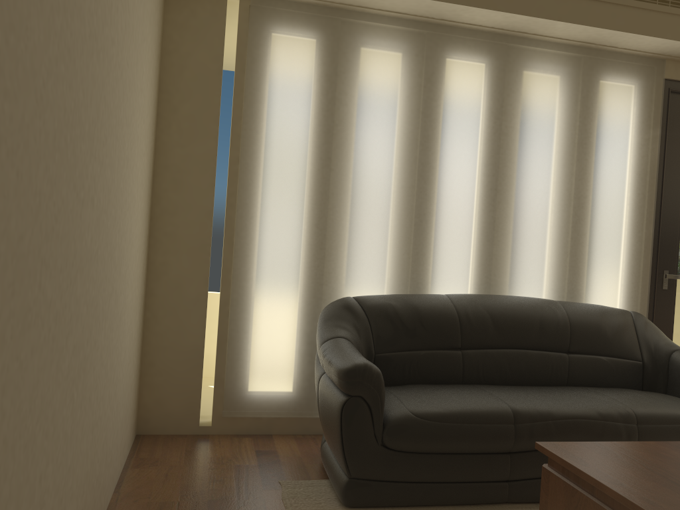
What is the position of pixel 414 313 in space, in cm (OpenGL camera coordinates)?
(41, -33, -330)

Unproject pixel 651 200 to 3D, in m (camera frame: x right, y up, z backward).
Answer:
(2.14, 0.38, -4.04)

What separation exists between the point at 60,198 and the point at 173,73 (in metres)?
2.21

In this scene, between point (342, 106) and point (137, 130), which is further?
point (342, 106)

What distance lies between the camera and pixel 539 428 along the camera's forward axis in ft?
8.95

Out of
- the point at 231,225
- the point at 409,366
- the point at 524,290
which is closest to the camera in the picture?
the point at 409,366

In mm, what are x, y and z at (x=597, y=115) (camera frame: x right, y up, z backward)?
(1726, 931, -3941)

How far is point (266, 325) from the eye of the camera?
3501mm

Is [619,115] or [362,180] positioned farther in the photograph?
[619,115]

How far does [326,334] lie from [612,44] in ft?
8.83

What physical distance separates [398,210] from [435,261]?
40cm

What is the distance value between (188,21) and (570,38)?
7.87ft

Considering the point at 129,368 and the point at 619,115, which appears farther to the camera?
the point at 619,115

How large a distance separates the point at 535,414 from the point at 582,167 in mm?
1907

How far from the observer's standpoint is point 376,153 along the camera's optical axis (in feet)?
11.9

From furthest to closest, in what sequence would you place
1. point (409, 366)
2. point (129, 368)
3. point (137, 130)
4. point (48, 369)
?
point (409, 366) → point (129, 368) → point (137, 130) → point (48, 369)

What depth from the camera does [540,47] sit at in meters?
3.84

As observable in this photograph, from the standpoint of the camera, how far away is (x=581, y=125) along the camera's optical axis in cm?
391

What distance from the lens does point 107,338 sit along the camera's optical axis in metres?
2.17

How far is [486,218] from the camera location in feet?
12.4

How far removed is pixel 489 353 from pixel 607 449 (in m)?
1.22

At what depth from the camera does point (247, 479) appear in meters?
2.84

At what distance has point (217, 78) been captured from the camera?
135 inches
